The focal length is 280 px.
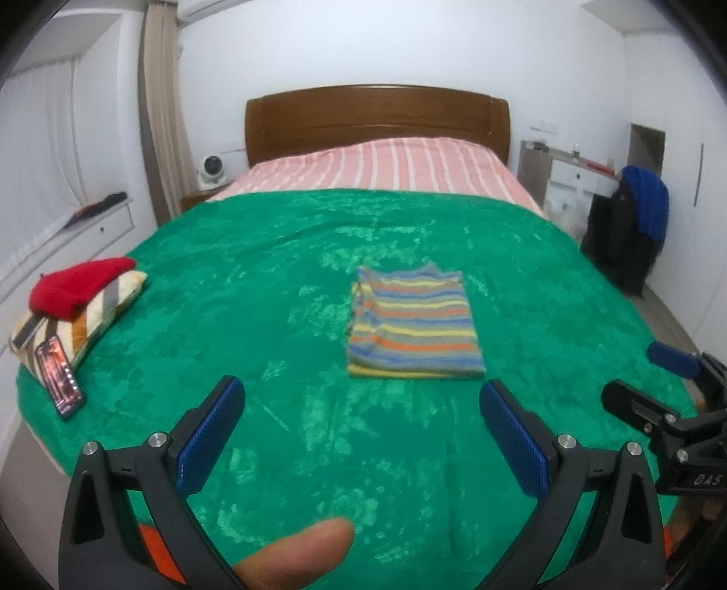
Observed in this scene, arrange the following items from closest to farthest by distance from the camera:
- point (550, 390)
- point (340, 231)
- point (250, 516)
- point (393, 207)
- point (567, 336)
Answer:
point (250, 516)
point (550, 390)
point (567, 336)
point (340, 231)
point (393, 207)

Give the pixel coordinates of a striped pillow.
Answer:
(97, 312)

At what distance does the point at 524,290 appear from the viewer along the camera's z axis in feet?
1.695

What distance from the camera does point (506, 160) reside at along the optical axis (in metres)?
1.572

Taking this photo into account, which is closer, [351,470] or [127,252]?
[351,470]

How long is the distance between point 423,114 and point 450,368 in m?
1.769

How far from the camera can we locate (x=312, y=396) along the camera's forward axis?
333 mm

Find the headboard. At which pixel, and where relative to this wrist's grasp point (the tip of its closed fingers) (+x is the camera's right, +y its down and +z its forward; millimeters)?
[374, 115], offset (83, -1246, 1422)

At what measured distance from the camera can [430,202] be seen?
3.150 feet

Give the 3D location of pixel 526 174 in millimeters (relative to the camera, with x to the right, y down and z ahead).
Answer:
(1154, -879, 1574)

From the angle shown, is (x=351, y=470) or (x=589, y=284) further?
(x=589, y=284)

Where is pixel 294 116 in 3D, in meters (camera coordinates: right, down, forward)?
(-0.466, -1.273, 1.601)

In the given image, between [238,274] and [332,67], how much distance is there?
177.5 cm

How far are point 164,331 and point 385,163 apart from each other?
53.68 inches

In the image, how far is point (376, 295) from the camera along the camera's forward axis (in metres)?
0.495

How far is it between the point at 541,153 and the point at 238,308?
6.197ft

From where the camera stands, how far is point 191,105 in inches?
62.62

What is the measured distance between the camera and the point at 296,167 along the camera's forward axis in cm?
156.9

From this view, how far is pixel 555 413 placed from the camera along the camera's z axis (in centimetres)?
28.8
